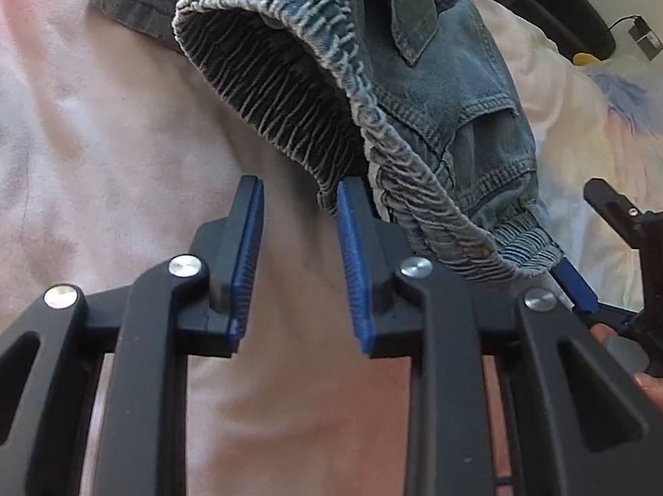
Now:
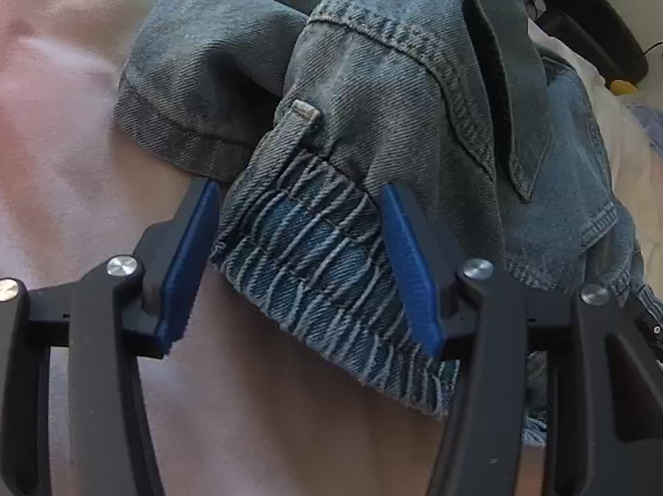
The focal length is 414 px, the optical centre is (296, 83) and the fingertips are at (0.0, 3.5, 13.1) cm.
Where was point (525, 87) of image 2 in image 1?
out of view
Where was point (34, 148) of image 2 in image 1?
[37, 10]
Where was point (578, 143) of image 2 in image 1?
[467, 48]
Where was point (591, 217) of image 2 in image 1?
[477, 98]
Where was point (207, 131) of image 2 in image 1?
[146, 1]
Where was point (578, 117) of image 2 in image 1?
[469, 31]
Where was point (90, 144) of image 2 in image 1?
[73, 11]
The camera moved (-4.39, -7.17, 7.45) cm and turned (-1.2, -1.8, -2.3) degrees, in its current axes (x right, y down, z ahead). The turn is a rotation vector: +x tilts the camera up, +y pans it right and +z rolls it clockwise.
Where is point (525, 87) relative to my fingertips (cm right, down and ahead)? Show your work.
In image 1: out of view, so can't triangulate
Depth by eye ≈ 19.4 cm
Right of the camera ≈ 12.0 cm
Down from the camera ≈ 0.2 cm
Offset = (right, down, depth) - fingertips = (12.0, 0.2, 19.4) - (0.0, 3.5, 13.1) = (12.0, -3.3, 6.3) cm
Between the fingers? no
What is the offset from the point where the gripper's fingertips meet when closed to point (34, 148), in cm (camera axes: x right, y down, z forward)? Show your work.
In image 1: (37, 10)
Lens distortion: too large to triangulate
Depth by eye ≈ 11.9 cm
Right of the camera ≈ -8.9 cm
Down from the camera ≈ 2.2 cm
Offset = (right, down, depth) - fingertips = (-8.9, 2.2, 11.9) - (0.0, 3.5, 13.1) = (-8.9, -1.3, -1.2) cm
Between the fingers? no
